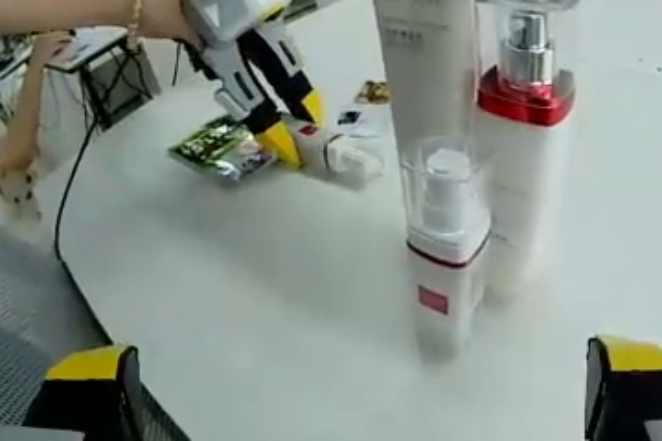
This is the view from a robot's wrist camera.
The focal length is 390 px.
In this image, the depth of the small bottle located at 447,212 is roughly 5.3 in.
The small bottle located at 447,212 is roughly 1.2 in across.
